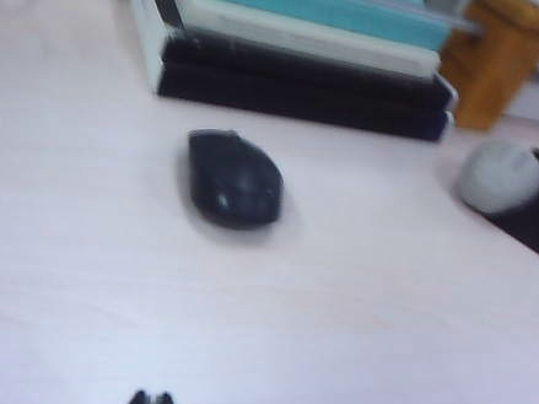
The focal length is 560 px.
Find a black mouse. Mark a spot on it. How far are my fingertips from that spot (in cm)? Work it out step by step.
Where the fingertips would meet: pixel (152, 401), depth ≈ 9.5 cm
Black mouse: pixel (233, 177), depth ≈ 33.9 cm
Ahead = object depth − fingertip depth = 33.9 − 9.5 = 24.4 cm
Right of the fingertips ≈ 2.6 cm
Down from the fingertips ≈ -3.8 cm
Distance = √(ahead² + right² + down²) = √(24.4² + 2.6² + (-3.8)²) = 24.8 cm
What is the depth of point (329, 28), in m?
0.50
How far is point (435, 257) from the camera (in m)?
0.40
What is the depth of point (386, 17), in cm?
50.8
